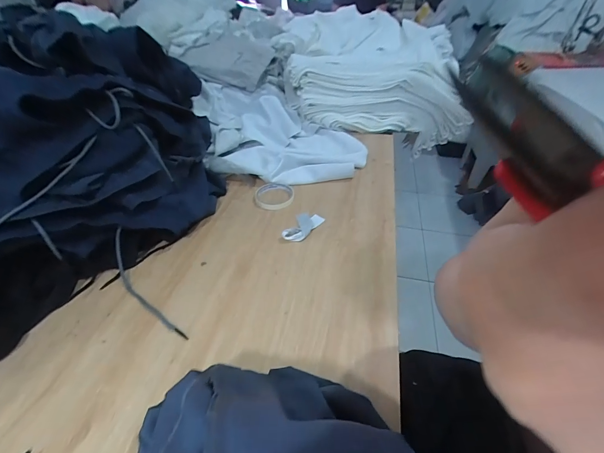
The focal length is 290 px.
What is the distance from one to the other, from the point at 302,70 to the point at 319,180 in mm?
393

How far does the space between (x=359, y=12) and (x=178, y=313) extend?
1.22 m

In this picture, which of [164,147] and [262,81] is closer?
[164,147]

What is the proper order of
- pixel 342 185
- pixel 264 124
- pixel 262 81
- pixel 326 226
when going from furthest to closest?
pixel 262 81
pixel 264 124
pixel 342 185
pixel 326 226

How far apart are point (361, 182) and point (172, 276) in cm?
46.5

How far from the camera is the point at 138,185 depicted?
1.594ft

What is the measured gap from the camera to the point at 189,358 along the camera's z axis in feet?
1.30

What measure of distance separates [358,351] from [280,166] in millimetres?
468

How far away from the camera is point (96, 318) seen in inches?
17.53

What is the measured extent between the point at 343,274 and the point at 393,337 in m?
0.13

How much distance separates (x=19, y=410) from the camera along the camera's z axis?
1.155 ft

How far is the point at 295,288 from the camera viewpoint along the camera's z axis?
0.48 metres

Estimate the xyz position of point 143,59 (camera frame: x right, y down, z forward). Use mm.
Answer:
(-347, -364, 640)

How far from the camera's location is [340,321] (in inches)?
17.35

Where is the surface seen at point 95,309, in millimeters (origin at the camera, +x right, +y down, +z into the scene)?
(-322, 130, 457)

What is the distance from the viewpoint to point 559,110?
4.509 ft

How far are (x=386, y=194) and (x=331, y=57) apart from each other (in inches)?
22.80

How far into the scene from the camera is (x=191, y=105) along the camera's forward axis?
81.8 centimetres

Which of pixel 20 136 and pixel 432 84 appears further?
pixel 432 84

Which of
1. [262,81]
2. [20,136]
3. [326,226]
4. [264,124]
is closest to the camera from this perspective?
[20,136]

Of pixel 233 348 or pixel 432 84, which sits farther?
pixel 432 84

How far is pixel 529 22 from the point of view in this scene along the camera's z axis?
1.61 m

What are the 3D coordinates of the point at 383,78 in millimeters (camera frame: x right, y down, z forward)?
(243, -440, 870)
